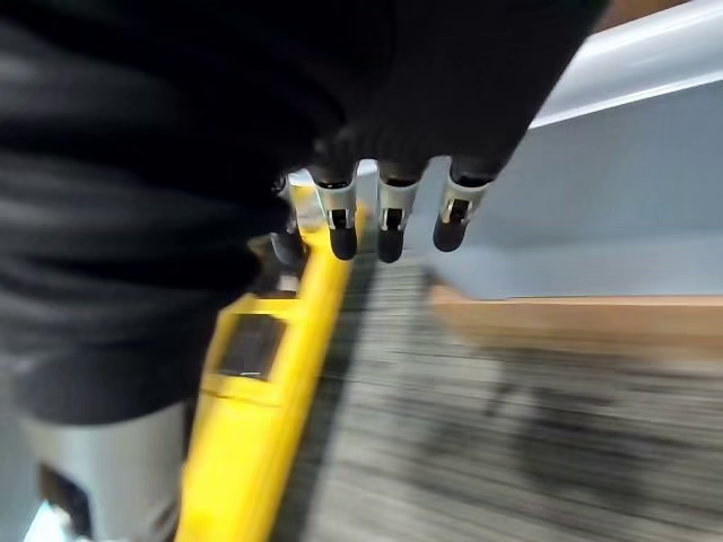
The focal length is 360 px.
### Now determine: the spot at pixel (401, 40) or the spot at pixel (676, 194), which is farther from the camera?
My answer is the spot at pixel (676, 194).

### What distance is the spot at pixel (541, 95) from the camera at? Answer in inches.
That's 2.9 inches.

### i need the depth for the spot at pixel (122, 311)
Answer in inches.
The spot at pixel (122, 311) sits about 2.2 inches away.

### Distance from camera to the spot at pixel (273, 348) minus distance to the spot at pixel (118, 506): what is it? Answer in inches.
Just about 19.1 inches.

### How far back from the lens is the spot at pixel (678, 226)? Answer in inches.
Estimated at 9.4 inches.

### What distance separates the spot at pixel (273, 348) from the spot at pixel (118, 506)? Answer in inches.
approx 19.3 inches

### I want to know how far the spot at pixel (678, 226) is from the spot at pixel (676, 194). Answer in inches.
My estimate is 1.6 inches.

